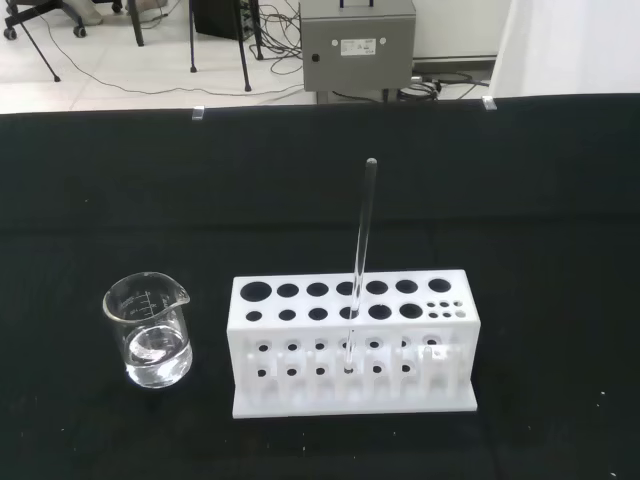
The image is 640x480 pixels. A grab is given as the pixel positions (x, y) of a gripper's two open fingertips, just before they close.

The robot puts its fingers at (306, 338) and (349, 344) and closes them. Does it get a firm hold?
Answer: No

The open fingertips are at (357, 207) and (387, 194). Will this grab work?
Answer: Yes

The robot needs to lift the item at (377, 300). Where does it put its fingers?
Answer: [[337, 204], [383, 176]]

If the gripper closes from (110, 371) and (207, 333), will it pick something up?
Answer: No

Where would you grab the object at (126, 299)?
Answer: [[101, 331], [197, 302]]

